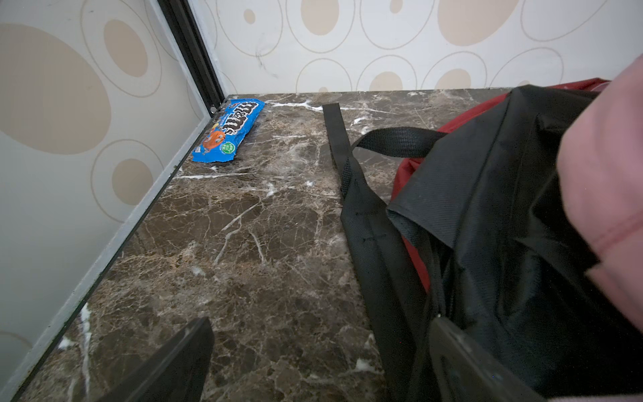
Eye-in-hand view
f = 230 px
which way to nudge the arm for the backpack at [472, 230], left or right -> Confirmed: right.
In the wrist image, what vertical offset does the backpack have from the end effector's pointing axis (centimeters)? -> Around 1.3 centimetres up, I think.
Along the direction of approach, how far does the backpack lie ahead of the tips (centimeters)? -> It's 4.9 centimetres.
